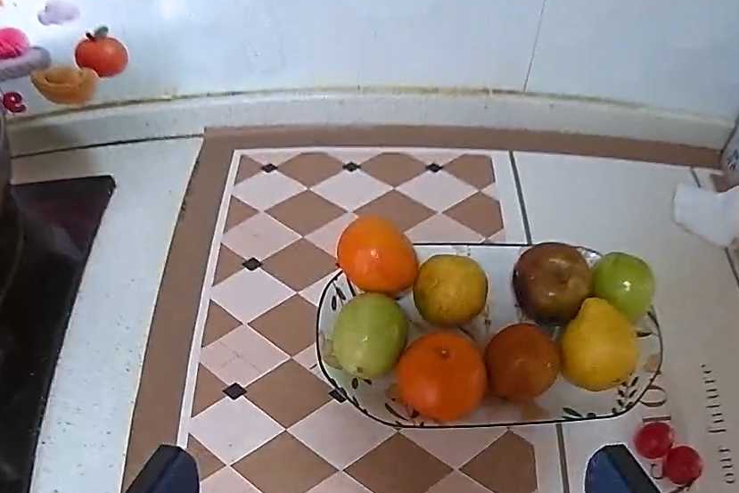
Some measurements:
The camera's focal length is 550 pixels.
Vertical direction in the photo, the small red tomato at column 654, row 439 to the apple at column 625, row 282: up.
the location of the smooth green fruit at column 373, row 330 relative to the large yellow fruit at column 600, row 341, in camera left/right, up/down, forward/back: 161 mm left, 9 mm up and 10 mm forward
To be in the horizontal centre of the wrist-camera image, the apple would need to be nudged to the left.
